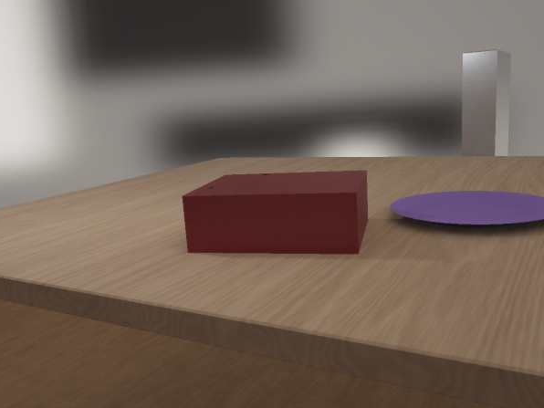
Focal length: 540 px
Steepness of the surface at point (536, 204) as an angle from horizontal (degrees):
12°
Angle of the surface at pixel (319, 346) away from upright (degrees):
0°
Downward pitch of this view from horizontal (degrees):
11°
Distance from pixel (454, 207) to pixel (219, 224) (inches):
13.5 inches
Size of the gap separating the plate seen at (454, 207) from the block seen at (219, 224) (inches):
1.2 inches
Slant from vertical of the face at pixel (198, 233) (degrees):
0°
